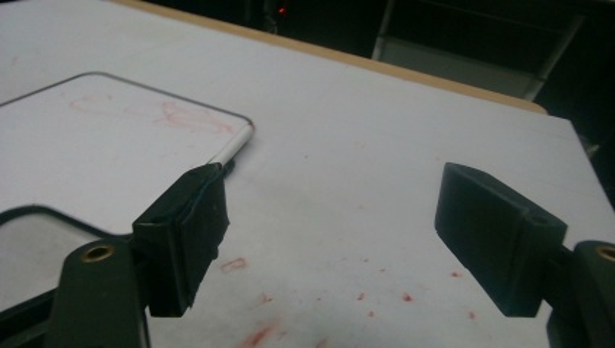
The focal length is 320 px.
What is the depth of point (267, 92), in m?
0.354
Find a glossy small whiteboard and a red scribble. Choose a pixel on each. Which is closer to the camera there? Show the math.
Glossy small whiteboard: pixel (96, 132), depth ~ 26.0 cm
Red scribble: pixel (195, 119), depth ~ 29.1 cm
Depths: 26.0 < 29.1
Answer: glossy small whiteboard
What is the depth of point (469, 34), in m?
1.403
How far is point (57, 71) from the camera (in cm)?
33.7
